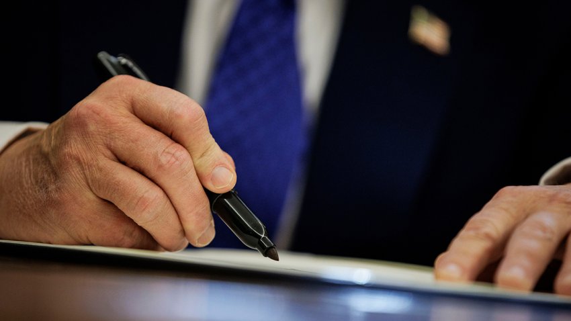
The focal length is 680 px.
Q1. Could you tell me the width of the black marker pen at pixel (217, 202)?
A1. 13 mm

